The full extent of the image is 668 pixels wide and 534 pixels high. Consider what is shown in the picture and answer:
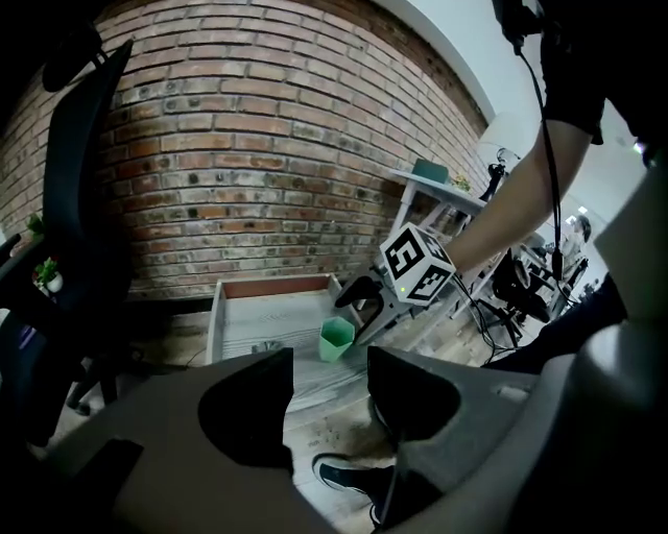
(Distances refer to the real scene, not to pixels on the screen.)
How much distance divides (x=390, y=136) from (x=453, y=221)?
3.351 ft

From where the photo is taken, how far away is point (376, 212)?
2.506 feet

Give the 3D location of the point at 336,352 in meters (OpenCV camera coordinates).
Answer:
(0.007, 0.156, 0.280)

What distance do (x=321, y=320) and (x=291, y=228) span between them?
1.332ft

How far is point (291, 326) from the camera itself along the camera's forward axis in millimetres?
374

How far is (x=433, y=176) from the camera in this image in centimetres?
51.8

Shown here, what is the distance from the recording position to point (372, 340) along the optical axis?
245 millimetres

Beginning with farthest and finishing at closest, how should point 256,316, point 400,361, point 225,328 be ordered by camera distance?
point 256,316 → point 225,328 → point 400,361

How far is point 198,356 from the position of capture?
49.4cm

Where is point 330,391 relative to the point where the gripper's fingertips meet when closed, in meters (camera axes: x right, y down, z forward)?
(-0.013, 0.196, 0.167)

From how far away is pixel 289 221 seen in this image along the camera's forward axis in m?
0.61

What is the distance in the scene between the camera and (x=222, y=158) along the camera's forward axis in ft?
1.23

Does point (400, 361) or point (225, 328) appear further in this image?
point (225, 328)

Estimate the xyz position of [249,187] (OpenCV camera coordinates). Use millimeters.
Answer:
(-283, -283, 470)

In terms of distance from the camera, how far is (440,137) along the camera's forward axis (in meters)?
0.61

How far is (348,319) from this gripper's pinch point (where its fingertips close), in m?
0.30

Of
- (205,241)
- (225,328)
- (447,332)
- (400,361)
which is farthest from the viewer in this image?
(447,332)

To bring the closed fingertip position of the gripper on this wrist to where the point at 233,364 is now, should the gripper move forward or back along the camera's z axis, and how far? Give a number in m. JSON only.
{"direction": "back", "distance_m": 0.052}

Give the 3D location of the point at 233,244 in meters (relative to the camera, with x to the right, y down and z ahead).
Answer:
(-0.393, -0.100, 0.563)

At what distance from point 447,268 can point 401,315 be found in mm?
92

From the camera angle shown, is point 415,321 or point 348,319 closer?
point 348,319

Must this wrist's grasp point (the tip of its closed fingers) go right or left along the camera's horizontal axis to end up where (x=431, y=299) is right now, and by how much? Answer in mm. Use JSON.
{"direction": "right", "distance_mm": 132}

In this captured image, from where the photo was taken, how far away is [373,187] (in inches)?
26.28

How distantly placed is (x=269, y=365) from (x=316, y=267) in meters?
0.76

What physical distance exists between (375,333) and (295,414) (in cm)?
50.3

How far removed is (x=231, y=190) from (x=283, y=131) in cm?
25.8

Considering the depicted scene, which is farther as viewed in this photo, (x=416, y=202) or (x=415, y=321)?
(x=415, y=321)
